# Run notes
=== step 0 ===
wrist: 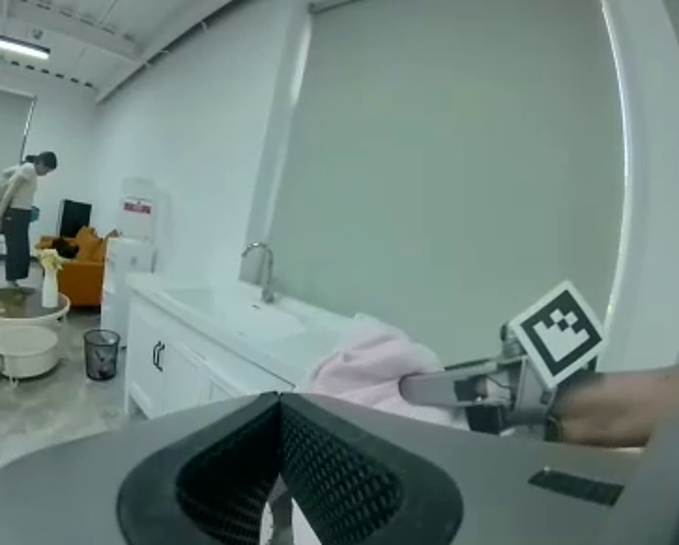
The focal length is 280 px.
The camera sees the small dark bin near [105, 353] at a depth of 4.5ft.
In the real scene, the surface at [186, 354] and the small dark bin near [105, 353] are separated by 3.4ft, point to point.
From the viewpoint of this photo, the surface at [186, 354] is 3.0ft away.
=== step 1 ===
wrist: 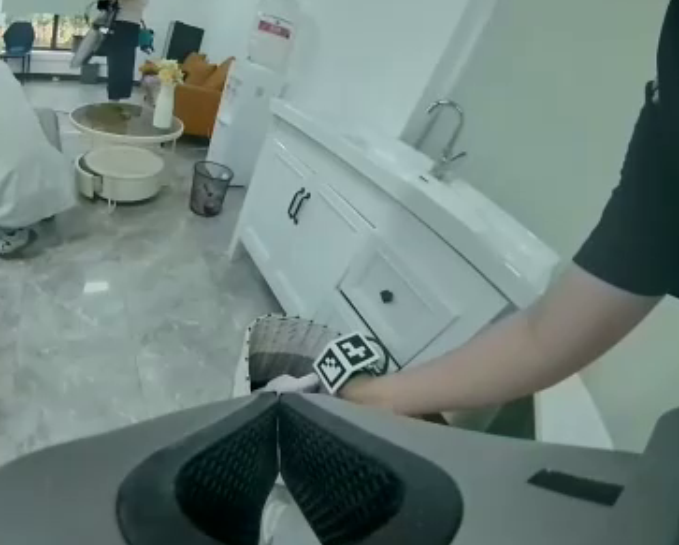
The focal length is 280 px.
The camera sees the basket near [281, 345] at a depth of 2.6ft.
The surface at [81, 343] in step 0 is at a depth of 5.4ft.
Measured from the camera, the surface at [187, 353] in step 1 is 3.0ft away.
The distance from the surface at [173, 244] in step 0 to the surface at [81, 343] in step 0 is 3.8ft.
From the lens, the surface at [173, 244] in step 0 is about 6.0ft away.
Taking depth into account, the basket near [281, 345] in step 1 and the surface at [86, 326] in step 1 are 2.4ft apart.
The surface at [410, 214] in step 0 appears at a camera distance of 4.1ft.
